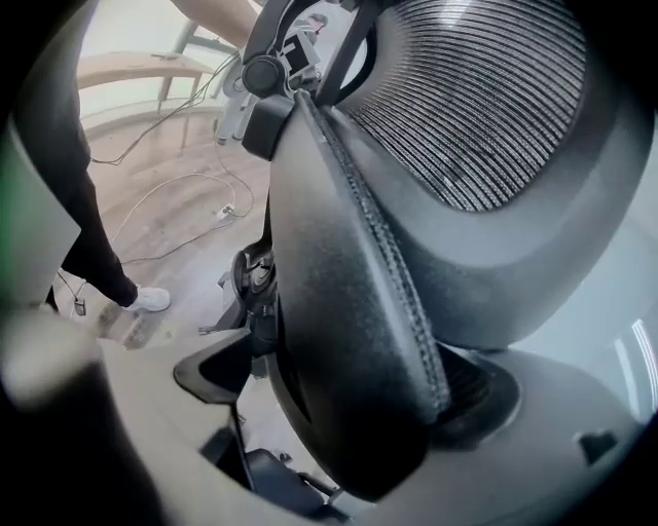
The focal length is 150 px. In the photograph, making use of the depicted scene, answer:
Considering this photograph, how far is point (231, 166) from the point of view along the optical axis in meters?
1.239

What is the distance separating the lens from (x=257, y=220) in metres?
1.192

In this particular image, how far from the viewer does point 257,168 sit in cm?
148.2

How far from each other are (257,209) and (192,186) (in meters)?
0.563

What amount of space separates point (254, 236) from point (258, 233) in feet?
0.166

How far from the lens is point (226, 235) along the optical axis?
0.953 metres

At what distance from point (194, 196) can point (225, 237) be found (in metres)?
0.423

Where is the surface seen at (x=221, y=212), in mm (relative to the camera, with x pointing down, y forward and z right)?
(-358, 991, -808)

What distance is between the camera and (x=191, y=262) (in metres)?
0.727

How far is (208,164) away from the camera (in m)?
1.056

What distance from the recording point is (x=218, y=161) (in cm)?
115.4

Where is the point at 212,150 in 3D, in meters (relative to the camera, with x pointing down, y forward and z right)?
(-1.111, 1.147, -1.193)

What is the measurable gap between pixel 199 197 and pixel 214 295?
2.453ft

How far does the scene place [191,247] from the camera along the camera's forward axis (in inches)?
29.78

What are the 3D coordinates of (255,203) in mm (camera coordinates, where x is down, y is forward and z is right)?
(-497, 1250, -660)

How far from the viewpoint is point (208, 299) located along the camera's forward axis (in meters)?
0.719
